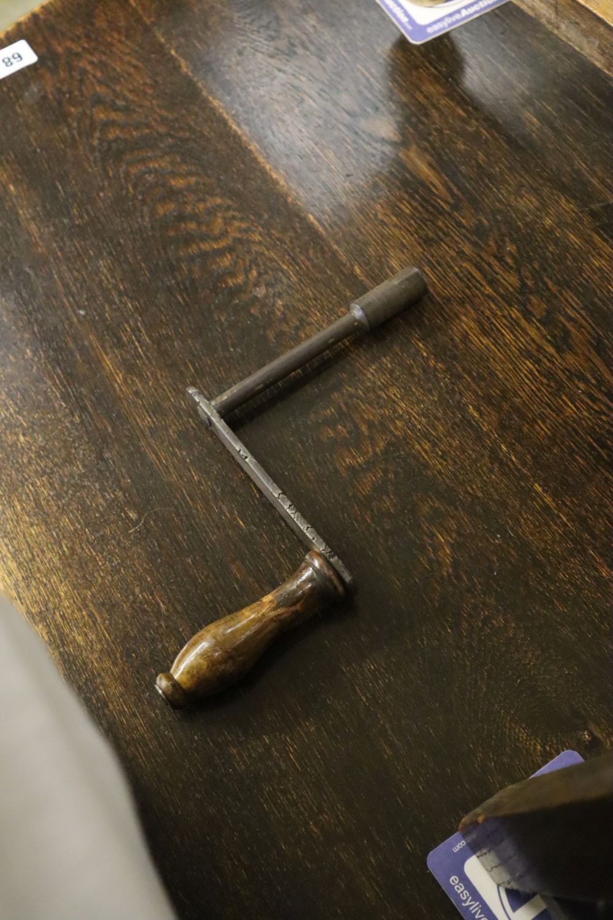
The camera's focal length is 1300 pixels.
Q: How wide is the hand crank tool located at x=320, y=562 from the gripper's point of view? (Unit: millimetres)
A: roughly 89 millimetres
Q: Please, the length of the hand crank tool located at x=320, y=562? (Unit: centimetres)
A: I make the hand crank tool located at x=320, y=562 about 17 centimetres.
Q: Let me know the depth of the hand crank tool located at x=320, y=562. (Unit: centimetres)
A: Its depth is about 47 centimetres.
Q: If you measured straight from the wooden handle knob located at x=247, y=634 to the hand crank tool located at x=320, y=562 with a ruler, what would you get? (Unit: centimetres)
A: About 4 centimetres apart.
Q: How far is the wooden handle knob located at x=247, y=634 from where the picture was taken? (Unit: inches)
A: 18 inches.
